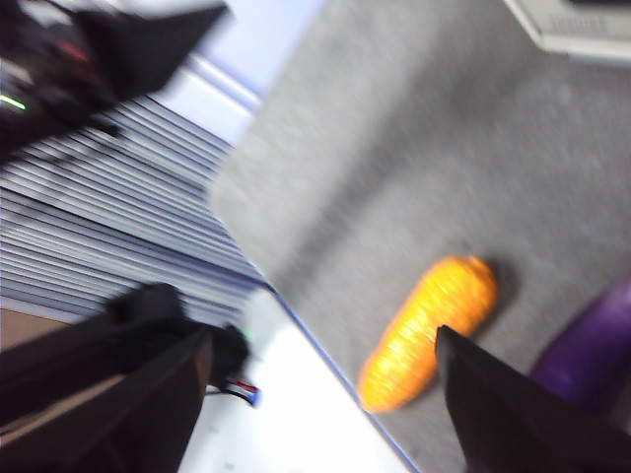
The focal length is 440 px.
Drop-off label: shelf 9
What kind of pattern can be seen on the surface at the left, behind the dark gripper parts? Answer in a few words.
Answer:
Parallel ridges or stripes
Depth order question: does the surface at (x=262, y=377) come after the surface at (x=133, y=381) going away from the camera? Return a boolean.
Answer:
true
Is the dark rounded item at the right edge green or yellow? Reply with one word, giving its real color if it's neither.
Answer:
Purple
Farther one, the surface at (x=502, y=139) or the surface at (x=181, y=356)?
Answer:
surface at (x=502, y=139)
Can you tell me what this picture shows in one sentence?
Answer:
A tilted close-up shows an orange carrot-like item and a dark purple item on a gray surface, with dark gripper parts in front and a ridged surface off to the left.
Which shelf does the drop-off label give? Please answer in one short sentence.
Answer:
The label gives shelf 9.
What's the as-the-crow-flies distance from the eggplant at (x=593, y=346) to the surface at (x=181, y=356)? Answer in millimetres. Just the number.
Answer:
235
Out of the surface at (x=476, y=210) and the eggplant at (x=593, y=346), which one is the farther away?
Answer:
surface at (x=476, y=210)
